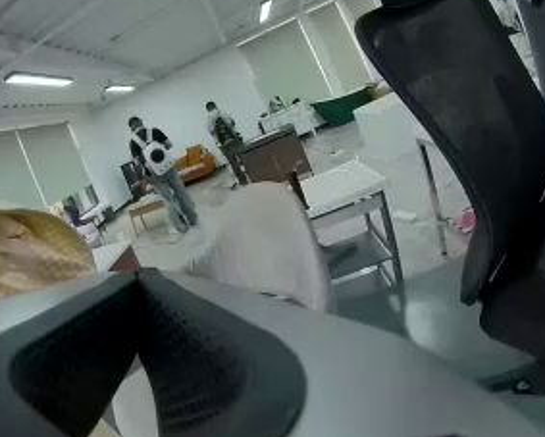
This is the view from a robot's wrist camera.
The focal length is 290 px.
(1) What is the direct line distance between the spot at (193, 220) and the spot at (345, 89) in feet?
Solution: They're about 12.9ft apart.
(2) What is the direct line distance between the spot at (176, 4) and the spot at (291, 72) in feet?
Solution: They're about 9.4ft apart.
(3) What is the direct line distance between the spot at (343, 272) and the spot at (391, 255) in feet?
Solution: They're about 0.7ft apart.
